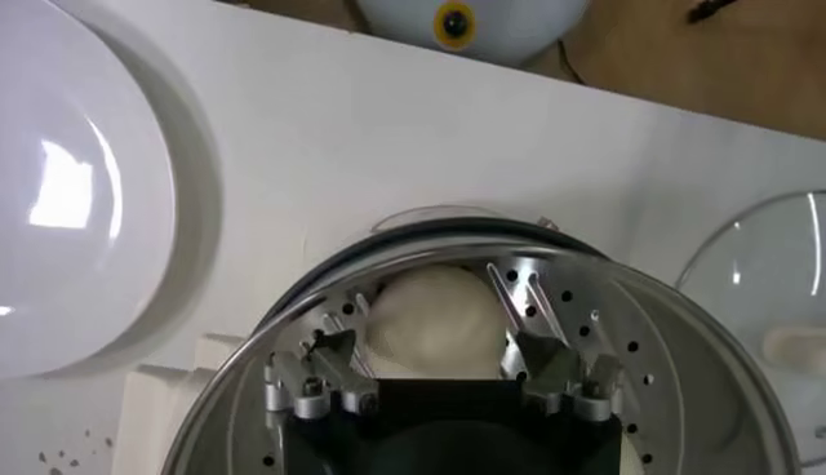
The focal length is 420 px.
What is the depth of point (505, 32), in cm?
85.9
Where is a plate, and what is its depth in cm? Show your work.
Position in the image: (87, 189)
Edges: (87, 30), (87, 355)
Apparent size = 355 - 30 = 325 px
Actual size: about 26.8 cm
Distance = focal length * actual size / apparent size = 420 * 26.8 / 325 = 34.6 cm
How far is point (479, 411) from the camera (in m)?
0.145
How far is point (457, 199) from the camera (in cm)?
38.4
